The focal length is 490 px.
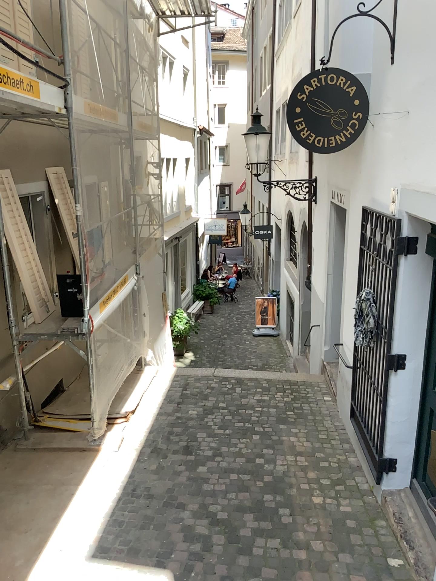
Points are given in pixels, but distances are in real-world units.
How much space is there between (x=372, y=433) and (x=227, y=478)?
1.30 m

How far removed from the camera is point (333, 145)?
11.9 ft

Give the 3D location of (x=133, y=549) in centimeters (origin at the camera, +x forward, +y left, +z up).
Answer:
(325, 57, -174)

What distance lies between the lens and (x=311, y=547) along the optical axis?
330 centimetres

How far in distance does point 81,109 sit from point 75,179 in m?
0.63

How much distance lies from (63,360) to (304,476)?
2566 millimetres

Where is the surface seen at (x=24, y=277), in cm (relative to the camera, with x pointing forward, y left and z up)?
(478, 191, 12)

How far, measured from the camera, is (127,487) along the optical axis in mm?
4023

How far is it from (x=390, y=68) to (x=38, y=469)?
430 cm

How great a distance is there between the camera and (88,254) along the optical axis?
15.5 ft

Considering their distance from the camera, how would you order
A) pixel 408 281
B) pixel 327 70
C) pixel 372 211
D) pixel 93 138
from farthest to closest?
pixel 93 138, pixel 372 211, pixel 327 70, pixel 408 281

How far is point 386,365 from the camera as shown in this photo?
11.7ft

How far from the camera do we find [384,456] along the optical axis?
12.5 ft

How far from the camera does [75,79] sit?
4.18 meters

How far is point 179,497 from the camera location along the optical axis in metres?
3.91

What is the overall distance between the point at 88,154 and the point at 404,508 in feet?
13.1

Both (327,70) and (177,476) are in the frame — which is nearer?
(327,70)

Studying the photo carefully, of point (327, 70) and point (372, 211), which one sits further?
point (372, 211)

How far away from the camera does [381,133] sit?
12.6 feet

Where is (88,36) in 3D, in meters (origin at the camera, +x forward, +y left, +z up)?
(4.45, 1.20, 2.32)

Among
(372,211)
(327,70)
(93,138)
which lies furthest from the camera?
(93,138)

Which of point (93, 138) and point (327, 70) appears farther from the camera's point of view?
point (93, 138)

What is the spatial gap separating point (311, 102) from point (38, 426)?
13.2ft
